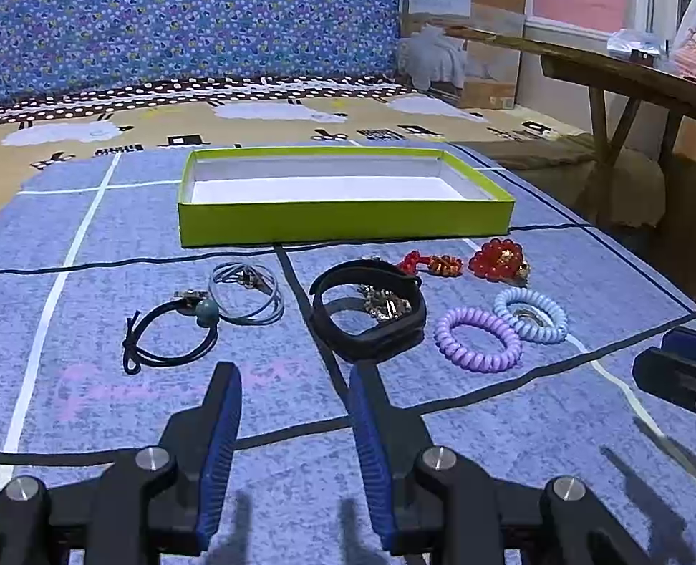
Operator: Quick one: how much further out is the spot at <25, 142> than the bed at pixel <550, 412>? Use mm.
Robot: 566
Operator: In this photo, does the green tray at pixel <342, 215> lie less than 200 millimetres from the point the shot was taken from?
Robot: Nope.
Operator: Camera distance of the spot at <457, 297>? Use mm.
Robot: 288
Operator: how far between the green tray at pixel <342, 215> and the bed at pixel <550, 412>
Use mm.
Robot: 201
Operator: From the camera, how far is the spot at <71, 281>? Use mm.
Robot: 252
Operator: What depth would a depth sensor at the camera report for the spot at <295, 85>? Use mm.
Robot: 1391
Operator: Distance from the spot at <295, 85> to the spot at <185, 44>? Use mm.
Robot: 410
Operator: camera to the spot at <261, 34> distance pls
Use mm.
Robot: 1353
